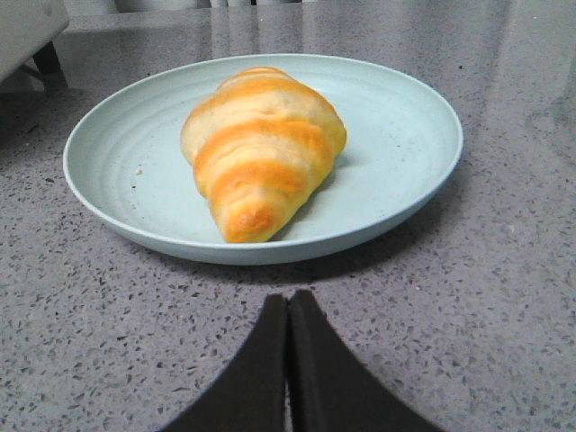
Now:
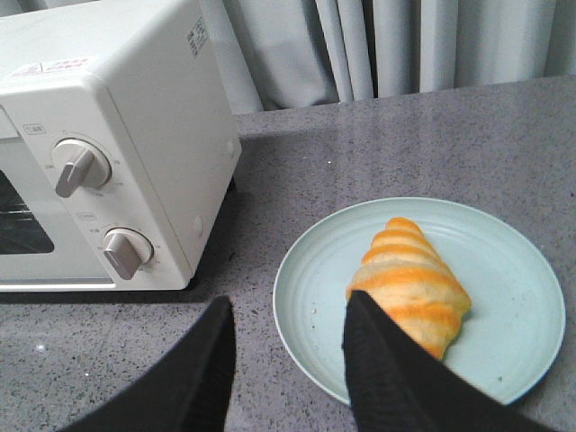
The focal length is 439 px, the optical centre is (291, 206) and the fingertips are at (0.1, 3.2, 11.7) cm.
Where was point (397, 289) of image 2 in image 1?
[245, 102]
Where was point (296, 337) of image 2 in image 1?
[101, 193]
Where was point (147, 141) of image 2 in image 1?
out of view
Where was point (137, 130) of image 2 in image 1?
out of view
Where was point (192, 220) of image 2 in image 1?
out of view
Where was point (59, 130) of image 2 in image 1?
out of view
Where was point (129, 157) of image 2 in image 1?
out of view
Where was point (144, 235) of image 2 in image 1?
out of view
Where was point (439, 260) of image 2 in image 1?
[307, 86]
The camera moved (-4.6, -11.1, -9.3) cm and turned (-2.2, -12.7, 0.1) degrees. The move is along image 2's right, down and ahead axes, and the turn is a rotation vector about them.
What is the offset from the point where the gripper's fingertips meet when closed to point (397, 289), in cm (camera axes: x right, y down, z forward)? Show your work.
Same point in image 1: (245, 102)
Lens distortion: small
With the camera's turn undone = (245, 102) rotated by (2.2, 12.7, -0.1) degrees = (343, 84)
Disparity in y = 84 - 289 = -205 px
Pixels from centre = 84 - 206 = -122 px
Depth = (focal length * move down - pixels from centre * move ahead) / disparity = (439 * (-11.1) - (-122) * (-9.3)) / (-205) = (-4872.9 - 1134.6) / (-205) = -6007.5 / (-205) = 29.3 cm
Right of the camera = (x - centre x) * depth / focal length = (397 - 291) * 29.3 / 439 = 7.1 cm
Down from the camera = (y - centre y) * depth / focal length = (289 - 206) * 29.3 / 439 = 5.5 cm
From the fingertips = (right, down, depth) - fingertips = (7.1, 5.5, 29.3) - (0.1, 3.2, 11.7) = (7.0, 2.3, 17.6) cm
Would closing now pinch that exact spot? no
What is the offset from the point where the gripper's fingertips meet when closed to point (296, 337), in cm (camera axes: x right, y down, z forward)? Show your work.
Same point in image 1: (101, 193)
Lens distortion: small
With the camera's turn undone = (101, 193) rotated by (2.2, 12.7, -0.1) degrees = (208, 178)
Disparity in y = 178 - 337 = -159 px
Pixels from centre = 178 - 206 = -28 px
Depth = (focal length * move down - pixels from centre * move ahead) / disparity = (439 * (-11.1) - (-28) * (-9.3)) / (-159) = (-4872.9 - 260.4) / (-159) = -5133.3 / (-159) = 32.3 cm
Right of the camera = (x - centre x) * depth / focal length = (296 - 291) * 32.3 / 439 = 0.4 cm
Down from the camera = (y - centre y) * depth / focal length = (337 - 206) * 32.3 / 439 = 9.6 cm
From the fingertips = (right, down, depth) - fingertips = (0.4, 9.6, 32.3) - (0.1, 3.2, 11.7) = (0.3, 6.4, 20.6) cm
Would closing now pinch that exact spot? no
